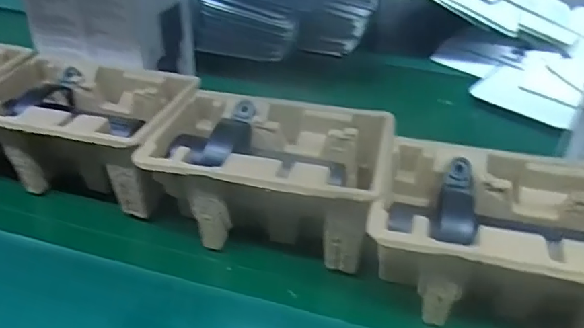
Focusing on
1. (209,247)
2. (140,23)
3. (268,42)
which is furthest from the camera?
(268,42)

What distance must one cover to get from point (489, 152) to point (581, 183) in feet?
0.281

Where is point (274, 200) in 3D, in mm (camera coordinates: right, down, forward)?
(-17, 36, 516)

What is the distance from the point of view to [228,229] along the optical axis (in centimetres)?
54.2

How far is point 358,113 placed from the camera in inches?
21.29

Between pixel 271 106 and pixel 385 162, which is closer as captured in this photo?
pixel 385 162

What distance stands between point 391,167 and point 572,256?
168 mm

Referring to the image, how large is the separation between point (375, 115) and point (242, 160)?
14.6cm

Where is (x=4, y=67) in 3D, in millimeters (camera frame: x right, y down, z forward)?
(-332, -111, 612)

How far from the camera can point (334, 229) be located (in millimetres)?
489

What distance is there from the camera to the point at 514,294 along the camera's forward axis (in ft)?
1.514

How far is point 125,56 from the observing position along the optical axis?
2.027 ft

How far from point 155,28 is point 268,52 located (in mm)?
257

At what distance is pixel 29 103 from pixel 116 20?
0.428ft

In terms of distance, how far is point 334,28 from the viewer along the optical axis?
2.837 feet

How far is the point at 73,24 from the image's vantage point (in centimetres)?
60.9

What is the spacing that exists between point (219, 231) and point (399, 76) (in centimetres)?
45.6

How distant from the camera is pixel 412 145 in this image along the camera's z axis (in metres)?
0.511

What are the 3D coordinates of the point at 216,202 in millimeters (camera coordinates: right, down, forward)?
(-72, 37, 512)

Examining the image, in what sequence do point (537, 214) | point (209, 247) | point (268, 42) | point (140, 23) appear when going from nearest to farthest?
point (537, 214) < point (209, 247) < point (140, 23) < point (268, 42)

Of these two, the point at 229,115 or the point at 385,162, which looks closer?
the point at 385,162

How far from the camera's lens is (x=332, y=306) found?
0.488 m

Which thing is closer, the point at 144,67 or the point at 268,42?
the point at 144,67
